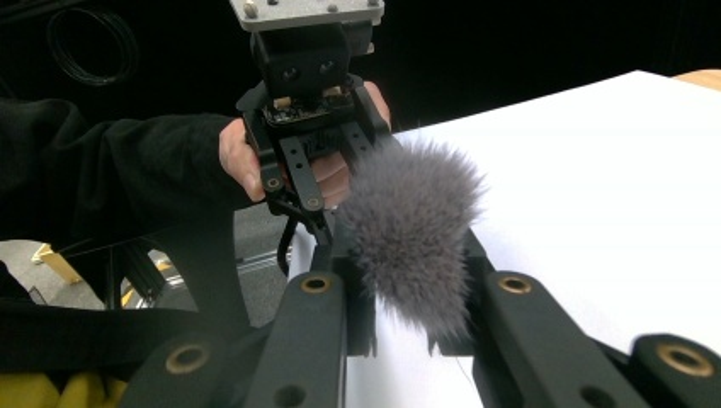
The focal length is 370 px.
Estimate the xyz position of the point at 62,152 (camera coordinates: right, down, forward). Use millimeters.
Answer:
(-269, -47, 331)

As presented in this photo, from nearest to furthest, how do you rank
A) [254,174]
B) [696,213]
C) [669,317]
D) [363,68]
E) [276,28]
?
[276,28] < [254,174] < [669,317] < [696,213] < [363,68]

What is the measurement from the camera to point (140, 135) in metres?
0.35

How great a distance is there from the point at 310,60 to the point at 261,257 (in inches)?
55.71

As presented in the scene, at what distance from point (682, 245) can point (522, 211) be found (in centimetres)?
11.1

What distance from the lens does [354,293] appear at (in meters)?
0.08

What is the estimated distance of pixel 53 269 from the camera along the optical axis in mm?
1818

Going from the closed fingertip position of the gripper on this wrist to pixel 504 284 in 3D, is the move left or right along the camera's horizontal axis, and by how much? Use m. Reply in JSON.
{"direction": "right", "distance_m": 0.019}

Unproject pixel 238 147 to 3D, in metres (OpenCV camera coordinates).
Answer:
(-0.067, -0.031, 0.203)

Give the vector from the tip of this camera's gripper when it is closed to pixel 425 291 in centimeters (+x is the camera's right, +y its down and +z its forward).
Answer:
(0.4, 0.9, -4.0)

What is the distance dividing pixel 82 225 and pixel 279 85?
1.004 feet

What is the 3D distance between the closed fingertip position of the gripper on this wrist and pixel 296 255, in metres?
0.26

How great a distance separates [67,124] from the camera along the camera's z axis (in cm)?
34.5

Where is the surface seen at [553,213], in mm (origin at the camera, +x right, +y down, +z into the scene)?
(168, 8, 318)

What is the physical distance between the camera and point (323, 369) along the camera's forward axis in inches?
2.03

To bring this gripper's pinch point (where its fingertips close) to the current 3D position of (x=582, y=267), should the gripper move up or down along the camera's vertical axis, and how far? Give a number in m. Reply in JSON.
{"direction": "down", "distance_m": 0.038}

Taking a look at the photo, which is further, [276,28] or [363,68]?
[363,68]

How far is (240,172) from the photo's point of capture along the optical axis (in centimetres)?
19.1

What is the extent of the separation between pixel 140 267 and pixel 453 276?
1503 millimetres

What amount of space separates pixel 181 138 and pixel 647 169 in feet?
1.40

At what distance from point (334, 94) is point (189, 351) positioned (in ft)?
0.55

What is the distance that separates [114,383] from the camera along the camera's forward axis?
1.031ft

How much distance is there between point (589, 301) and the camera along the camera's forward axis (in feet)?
0.79

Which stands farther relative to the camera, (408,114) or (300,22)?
(408,114)

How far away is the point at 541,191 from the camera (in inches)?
13.65

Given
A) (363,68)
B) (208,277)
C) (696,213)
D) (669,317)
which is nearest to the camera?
(669,317)

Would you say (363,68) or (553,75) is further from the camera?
(553,75)
